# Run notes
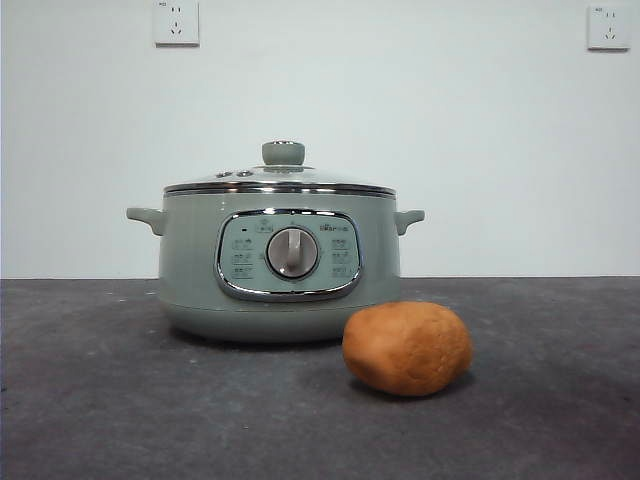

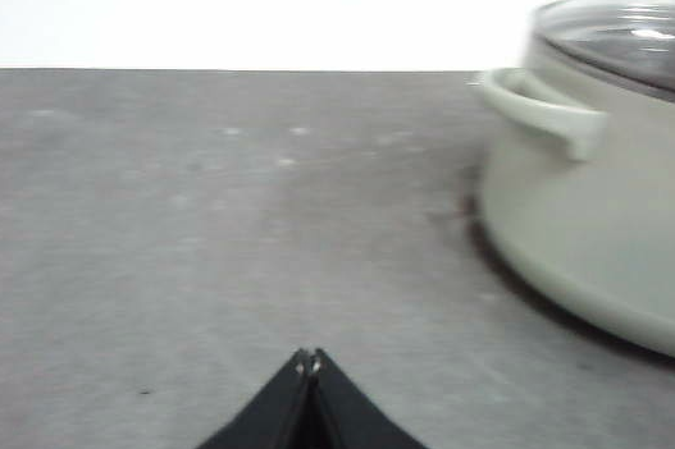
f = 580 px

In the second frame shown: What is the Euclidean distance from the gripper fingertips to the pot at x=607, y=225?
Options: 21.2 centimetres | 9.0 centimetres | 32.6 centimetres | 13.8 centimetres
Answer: 21.2 centimetres
